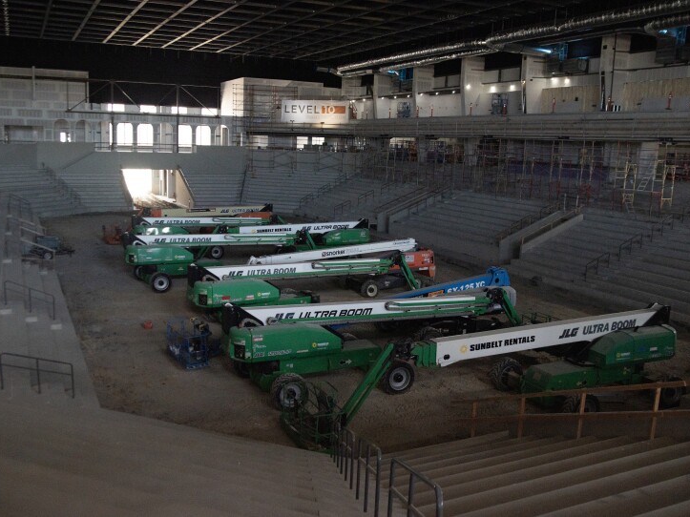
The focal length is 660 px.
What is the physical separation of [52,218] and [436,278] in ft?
73.4

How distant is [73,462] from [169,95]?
45.1 m

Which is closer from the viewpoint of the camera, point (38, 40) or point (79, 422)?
point (79, 422)

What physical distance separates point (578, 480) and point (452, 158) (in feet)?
110

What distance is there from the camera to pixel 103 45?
44625 mm

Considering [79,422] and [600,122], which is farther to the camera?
[600,122]

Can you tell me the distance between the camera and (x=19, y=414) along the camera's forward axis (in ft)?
25.8

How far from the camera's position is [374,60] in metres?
43.2

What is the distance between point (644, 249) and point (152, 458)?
777 inches

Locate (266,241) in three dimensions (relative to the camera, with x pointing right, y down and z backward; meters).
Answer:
(-2.90, -0.62, -24.22)

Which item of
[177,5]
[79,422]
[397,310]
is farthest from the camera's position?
[177,5]

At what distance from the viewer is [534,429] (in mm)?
9912

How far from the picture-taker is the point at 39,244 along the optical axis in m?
23.3

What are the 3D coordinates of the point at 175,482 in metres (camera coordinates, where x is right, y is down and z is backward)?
(-1.54, 2.03, -5.92)

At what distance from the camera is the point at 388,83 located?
4793cm

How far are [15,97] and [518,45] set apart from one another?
3080cm

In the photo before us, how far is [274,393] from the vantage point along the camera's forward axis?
11763 mm

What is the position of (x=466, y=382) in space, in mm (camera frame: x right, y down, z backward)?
(2519, 2570, -13665)

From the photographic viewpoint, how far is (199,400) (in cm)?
1217

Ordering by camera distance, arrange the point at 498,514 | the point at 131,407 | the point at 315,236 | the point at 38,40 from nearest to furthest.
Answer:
the point at 498,514 → the point at 131,407 → the point at 315,236 → the point at 38,40

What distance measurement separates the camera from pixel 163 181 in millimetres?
47988

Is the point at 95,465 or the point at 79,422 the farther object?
the point at 79,422

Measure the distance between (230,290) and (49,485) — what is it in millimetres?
11428
